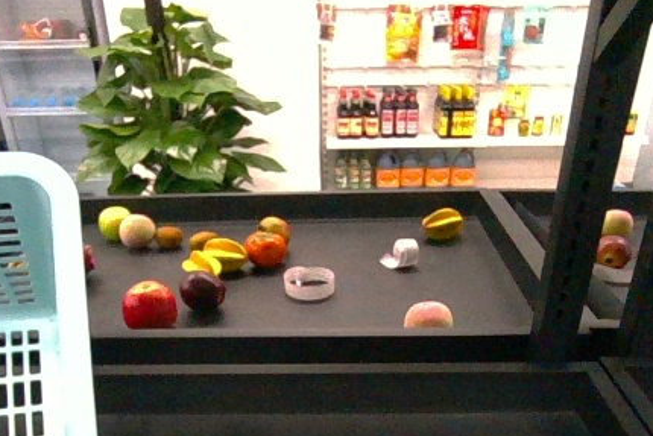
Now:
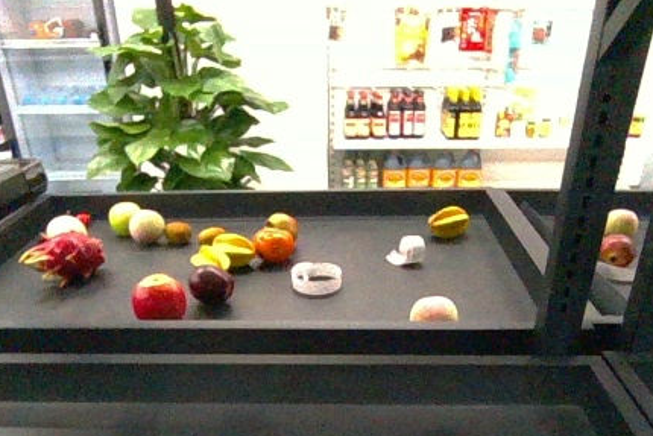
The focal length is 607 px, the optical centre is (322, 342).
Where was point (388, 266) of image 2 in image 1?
[381, 269]
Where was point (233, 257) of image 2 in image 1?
[224, 262]
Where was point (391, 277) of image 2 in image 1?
[384, 280]
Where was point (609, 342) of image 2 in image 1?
[606, 347]
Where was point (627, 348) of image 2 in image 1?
[625, 353]
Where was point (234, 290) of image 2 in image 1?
[226, 296]
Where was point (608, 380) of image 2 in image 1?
[606, 388]
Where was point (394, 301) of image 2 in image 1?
[387, 306]
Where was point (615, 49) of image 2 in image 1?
[611, 51]
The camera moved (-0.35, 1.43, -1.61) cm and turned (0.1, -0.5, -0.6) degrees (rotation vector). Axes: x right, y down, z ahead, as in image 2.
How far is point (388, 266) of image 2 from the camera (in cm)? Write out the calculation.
In image 1: (381, 269)
Lens distortion: small
With the camera's turn undone = (381, 269) rotated by (-0.1, 0.5, 0.6) degrees = (387, 271)
Parallax in y = 271 − 266 = 5 px, too small to triangulate
Estimated depth ≈ 127.4 cm
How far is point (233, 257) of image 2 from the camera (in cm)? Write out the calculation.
In image 1: (224, 262)
Lens distortion: small
With the camera's turn undone = (224, 262) rotated by (-0.1, 0.5, 0.6) degrees = (230, 262)
Parallax in y = 262 − 257 = 5 px, too small to triangulate
Estimated depth ≈ 127.9 cm
